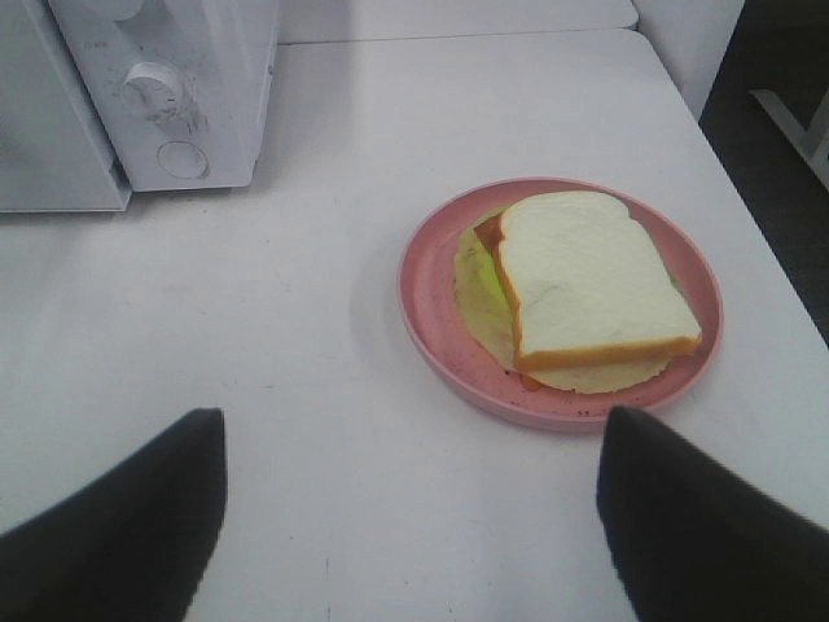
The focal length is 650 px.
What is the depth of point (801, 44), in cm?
202.8
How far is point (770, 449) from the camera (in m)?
0.39
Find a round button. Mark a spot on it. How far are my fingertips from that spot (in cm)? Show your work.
Where the fingertips would meet: pixel (415, 454), depth ≈ 12.0 cm
Round button: pixel (183, 158), depth ≈ 49.2 cm
Forward = object depth - fingertip depth = 49.2 - 12.0 = 37.2 cm
Right of the fingertips ≈ -17.5 cm
Down from the fingertips ≈ -12.8 cm
Straight-line distance = √(forward² + right² + down²) = √(37.2² + (-17.5)² + (-12.8)²) = 43.1 cm
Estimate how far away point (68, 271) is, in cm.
48.5
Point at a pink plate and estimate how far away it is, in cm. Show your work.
Position in the image: (468, 368)
Edge pixels: (399, 286), (721, 322)
Apparent size = √((721 - 399)² + (322 - 286)²) = 324 px
Actual size ≈ 20.7 cm
Depth = focal length · actual size / apparent size = 650 · 20.7 / 324 = 41.5 cm
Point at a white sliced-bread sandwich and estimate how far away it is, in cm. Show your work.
Position in the image: (593, 298)
Edge pixels: (510, 304), (661, 260)
Apparent size = √((661 - 510)² + (304 - 260)²) = 157 px
Actual size ≈ 10.4 cm
Depth = focal length · actual size / apparent size = 650 · 10.4 / 157 = 43.1 cm
